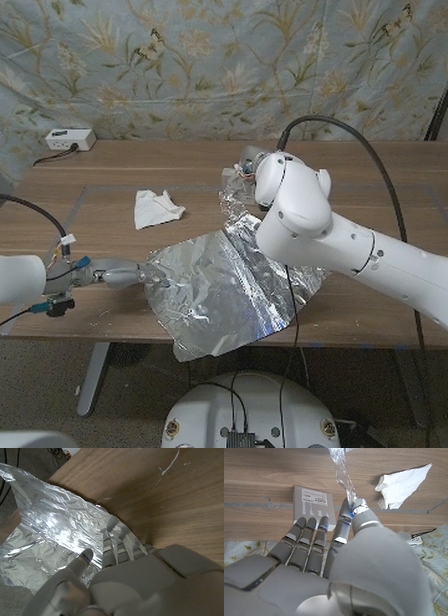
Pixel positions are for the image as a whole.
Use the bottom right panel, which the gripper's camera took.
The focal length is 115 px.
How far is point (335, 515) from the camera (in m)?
0.431
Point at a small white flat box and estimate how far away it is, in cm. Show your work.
Pixel: (314, 505)
Edge pixels: (292, 504), (334, 512)
Span in pixels = √((334 − 292)² + (512 − 504)²) = 43 px
Actual span ≈ 11.1 cm
Depth = focal length × actual span ÷ span in pixels = 115 × 11.1 ÷ 43 = 29.7 cm
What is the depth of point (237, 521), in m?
0.422
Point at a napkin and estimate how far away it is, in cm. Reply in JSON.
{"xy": [403, 484], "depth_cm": 31.2}
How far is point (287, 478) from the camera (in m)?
0.281
